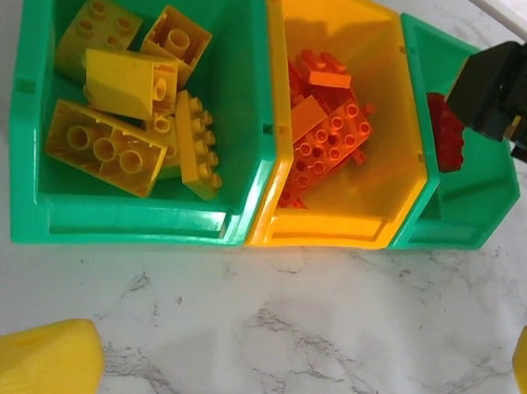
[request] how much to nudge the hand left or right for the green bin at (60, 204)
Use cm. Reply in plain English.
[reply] The left/right displacement of the green bin at (60, 204) relative to the tool tip is 11.8 cm to the left.
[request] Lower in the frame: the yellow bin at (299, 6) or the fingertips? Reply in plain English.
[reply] In the frame, the fingertips appear lower than the yellow bin at (299, 6).
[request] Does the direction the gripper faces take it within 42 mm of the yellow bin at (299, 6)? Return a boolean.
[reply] false
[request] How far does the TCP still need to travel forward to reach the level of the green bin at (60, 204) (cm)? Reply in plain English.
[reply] Along the gripper's pointing direction, the green bin at (60, 204) lies ahead of the fingertips by 10.0 cm.
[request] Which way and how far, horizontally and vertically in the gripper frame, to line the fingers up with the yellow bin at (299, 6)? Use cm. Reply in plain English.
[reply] To line the gripper up with the yellow bin at (299, 6) in its own frame, it should move 0.9 cm to the left and 5.9 cm up.
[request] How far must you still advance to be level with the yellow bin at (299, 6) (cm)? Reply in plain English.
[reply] Along the gripper's pointing direction, the yellow bin at (299, 6) lies ahead of the fingertips by 25.7 cm.
